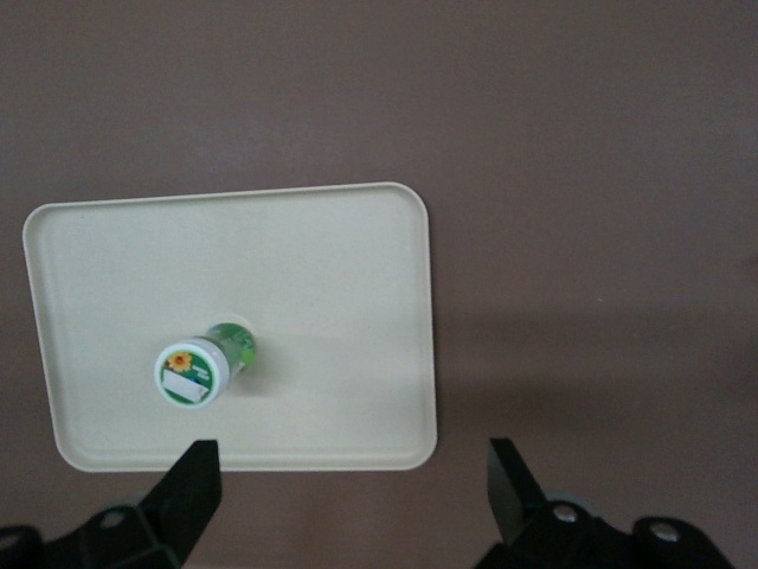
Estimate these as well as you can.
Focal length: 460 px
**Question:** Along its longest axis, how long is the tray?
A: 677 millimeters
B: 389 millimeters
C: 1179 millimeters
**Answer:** B: 389 millimeters

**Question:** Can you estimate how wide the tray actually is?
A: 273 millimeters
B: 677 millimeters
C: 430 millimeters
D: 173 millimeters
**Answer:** A: 273 millimeters

